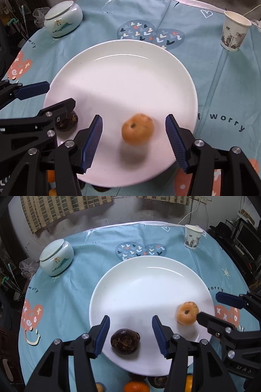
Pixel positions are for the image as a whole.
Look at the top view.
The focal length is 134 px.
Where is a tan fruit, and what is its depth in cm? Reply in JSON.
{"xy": [138, 129], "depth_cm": 16.2}
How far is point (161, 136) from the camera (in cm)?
17.7
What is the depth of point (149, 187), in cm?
14.5
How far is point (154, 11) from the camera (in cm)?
36.2
